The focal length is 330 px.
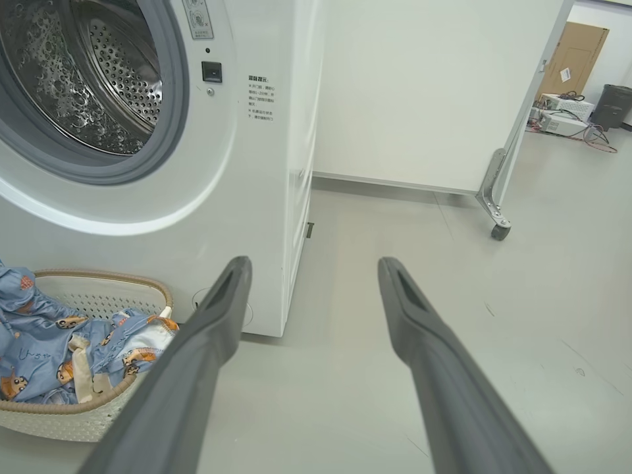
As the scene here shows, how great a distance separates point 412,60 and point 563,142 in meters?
1.77

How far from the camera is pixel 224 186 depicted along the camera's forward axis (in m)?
0.42

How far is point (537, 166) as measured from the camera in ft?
5.42

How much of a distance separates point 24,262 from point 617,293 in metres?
1.34

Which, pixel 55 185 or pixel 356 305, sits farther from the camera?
pixel 356 305

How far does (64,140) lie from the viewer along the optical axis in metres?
0.48

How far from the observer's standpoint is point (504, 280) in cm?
84.9

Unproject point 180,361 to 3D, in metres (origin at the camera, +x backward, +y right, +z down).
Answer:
(-0.065, -0.028, 0.026)

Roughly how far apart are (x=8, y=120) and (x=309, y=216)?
74.3 cm

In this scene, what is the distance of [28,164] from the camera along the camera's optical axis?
444mm

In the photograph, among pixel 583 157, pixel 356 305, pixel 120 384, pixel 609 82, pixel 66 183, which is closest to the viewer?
pixel 120 384

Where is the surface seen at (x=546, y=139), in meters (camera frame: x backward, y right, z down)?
(-2.135, 1.477, -0.628)

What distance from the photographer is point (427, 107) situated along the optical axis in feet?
3.23

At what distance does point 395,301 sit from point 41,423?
0.52 metres

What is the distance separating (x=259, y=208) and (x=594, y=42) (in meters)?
3.32

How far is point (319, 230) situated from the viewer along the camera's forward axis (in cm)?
97.8

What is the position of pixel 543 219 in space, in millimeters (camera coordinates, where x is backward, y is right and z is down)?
(-1162, 800, -63)

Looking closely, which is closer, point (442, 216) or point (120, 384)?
point (120, 384)

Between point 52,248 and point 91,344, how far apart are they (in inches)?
6.69

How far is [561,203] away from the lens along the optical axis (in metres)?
1.29

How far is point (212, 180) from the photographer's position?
43.4 cm

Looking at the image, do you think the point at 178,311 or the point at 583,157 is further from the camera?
the point at 583,157

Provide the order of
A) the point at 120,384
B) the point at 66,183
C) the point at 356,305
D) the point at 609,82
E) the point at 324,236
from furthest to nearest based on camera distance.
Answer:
1. the point at 609,82
2. the point at 324,236
3. the point at 356,305
4. the point at 66,183
5. the point at 120,384
